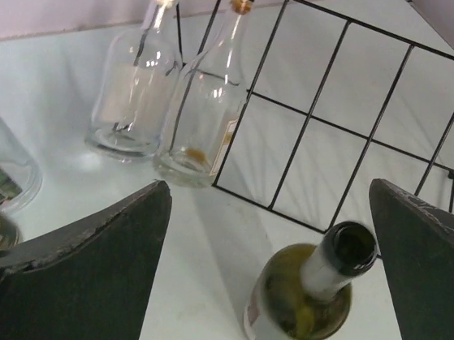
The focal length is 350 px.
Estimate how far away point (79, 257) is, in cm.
8.1
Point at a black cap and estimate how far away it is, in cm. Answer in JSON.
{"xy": [349, 244], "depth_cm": 18.5}
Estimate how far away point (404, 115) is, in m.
0.651
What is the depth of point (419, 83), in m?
0.709
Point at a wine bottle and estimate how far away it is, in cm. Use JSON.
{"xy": [299, 305], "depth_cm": 24.4}
